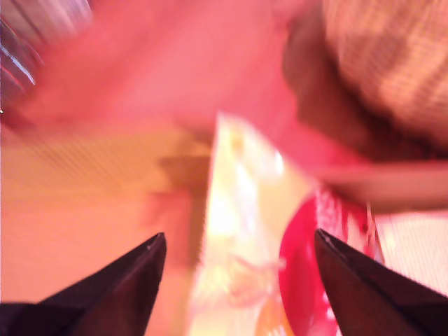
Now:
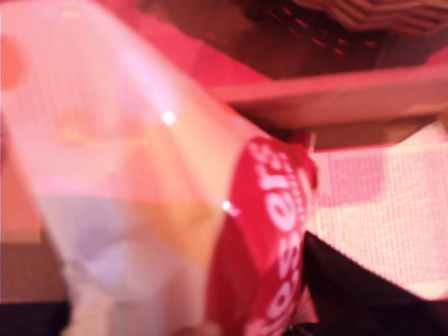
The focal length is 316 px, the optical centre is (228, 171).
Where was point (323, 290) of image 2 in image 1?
on the gripper
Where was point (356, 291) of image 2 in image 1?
on the gripper
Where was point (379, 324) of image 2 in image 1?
on the gripper
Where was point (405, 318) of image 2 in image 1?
on the gripper
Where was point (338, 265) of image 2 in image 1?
on the gripper
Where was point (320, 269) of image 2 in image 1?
on the gripper
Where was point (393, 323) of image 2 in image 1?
on the gripper
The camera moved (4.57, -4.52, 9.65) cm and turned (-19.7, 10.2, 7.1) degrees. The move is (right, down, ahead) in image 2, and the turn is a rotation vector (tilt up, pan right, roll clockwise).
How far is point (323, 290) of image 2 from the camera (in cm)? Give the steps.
Match in image 1: it moves with the camera, so can't triangulate
Estimated depth ≈ 10.4 cm
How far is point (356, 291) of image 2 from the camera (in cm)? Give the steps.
Match in image 1: it moves with the camera, so can't triangulate
Estimated depth ≈ 8.4 cm
